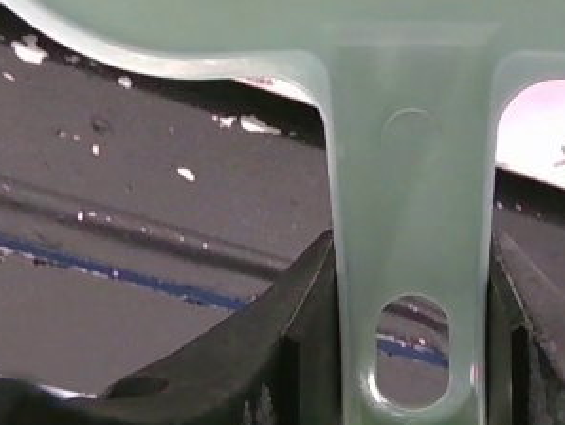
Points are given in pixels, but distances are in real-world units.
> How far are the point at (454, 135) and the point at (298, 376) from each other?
44 mm.
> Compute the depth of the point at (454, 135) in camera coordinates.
113 mm.
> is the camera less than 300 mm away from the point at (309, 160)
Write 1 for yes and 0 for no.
1
